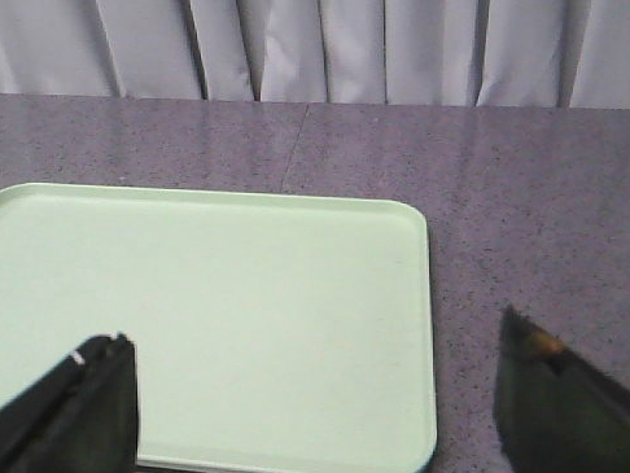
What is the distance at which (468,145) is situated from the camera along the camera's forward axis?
0.65 metres

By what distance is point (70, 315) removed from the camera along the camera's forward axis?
436 mm

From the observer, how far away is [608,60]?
27.15 inches

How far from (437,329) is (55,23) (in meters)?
0.59

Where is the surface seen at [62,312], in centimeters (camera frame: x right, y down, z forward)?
(-17.3, 5.2, 43.9)

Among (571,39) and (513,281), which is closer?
(513,281)

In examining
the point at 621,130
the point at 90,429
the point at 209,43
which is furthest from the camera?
the point at 209,43

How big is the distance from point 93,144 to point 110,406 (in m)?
0.62

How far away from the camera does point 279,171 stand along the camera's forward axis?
2.010ft

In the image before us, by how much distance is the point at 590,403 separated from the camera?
86mm

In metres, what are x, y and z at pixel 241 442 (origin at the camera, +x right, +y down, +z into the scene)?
(-0.040, 0.111, 0.353)

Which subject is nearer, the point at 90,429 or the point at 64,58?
the point at 90,429

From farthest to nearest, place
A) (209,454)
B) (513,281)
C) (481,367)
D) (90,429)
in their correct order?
(513,281) > (481,367) > (209,454) > (90,429)

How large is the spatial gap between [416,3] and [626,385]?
45.6 centimetres

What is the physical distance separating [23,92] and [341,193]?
0.48 m

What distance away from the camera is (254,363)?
0.40 m

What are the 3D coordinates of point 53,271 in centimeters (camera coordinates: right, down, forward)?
(-19.6, 2.6, 47.8)

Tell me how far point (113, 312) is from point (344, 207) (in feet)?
0.67

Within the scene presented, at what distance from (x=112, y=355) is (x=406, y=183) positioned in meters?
0.50

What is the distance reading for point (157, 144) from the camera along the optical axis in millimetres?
670

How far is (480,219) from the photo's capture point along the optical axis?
1.751ft

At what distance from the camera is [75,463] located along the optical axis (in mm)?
92

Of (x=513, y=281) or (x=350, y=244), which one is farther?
(x=350, y=244)
